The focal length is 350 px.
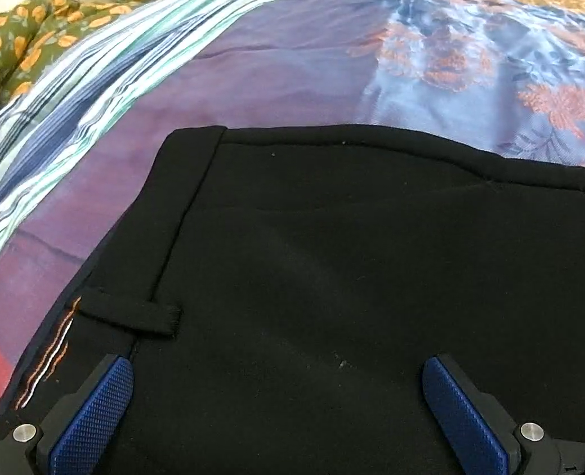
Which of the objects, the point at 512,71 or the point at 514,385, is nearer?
the point at 514,385

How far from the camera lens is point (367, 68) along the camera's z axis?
0.714ft

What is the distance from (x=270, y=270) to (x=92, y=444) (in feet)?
0.255

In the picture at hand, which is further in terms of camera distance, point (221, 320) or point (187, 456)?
point (221, 320)

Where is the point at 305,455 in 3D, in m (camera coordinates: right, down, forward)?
(0.004, 0.057, 0.078)

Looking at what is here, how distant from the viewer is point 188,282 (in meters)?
0.120

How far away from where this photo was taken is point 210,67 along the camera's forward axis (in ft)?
0.942

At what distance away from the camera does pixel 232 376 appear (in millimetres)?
95

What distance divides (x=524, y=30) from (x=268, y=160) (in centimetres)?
32.5

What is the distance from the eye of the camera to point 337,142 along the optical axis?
0.511 feet

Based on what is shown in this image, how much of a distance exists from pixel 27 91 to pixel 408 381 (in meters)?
0.460

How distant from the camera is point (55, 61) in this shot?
323 mm

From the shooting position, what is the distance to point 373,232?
0.392 ft

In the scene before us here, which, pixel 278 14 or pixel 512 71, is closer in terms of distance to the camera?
pixel 512 71

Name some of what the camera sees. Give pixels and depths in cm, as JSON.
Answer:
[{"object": "black pants", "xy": [364, 310], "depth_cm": 10.4}]

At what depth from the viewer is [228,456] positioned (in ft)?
0.259

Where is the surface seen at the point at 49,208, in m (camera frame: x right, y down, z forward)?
(-0.169, -0.023, 0.199)

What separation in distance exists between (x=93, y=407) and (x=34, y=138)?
0.352m
